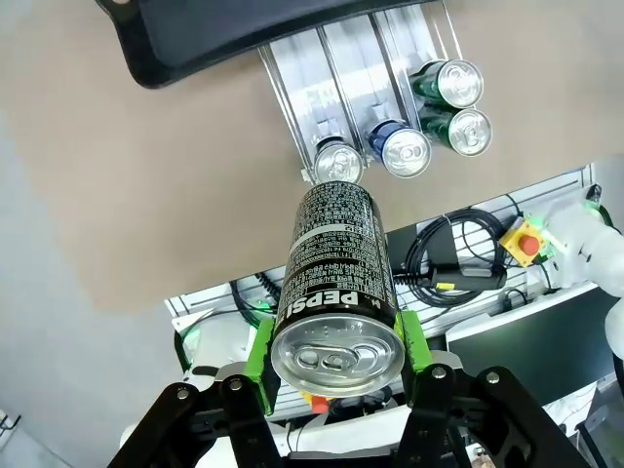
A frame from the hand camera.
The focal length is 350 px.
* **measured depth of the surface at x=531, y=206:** 25.9 in
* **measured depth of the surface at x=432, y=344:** 30.8 in
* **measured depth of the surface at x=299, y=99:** 17.7 in
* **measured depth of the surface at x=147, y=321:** 68.7 in
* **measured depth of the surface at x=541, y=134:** 18.2 in
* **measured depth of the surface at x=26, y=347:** 75.9 in
